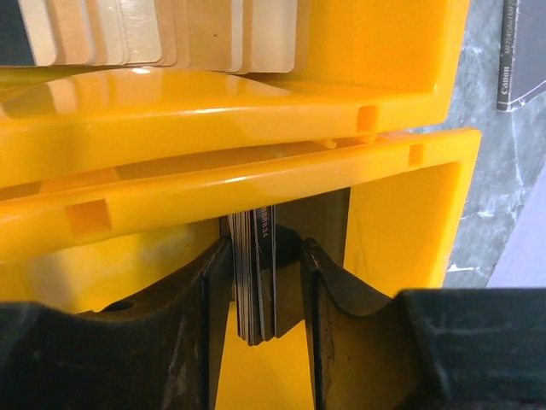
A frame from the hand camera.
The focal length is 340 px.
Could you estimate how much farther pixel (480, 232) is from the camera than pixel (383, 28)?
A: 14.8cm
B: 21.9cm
B: 21.9cm
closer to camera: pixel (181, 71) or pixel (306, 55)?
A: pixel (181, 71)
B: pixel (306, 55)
A: pixel (181, 71)
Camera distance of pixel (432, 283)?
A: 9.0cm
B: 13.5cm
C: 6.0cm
B: 13.5cm
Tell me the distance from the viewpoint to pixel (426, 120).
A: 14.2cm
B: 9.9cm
B: 9.9cm
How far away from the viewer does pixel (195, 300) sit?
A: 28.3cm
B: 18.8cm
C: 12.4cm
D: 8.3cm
D: 8.3cm
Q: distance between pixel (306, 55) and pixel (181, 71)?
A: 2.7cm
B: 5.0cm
B: 5.0cm
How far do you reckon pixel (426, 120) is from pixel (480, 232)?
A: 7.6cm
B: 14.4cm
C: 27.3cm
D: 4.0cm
C: 27.3cm
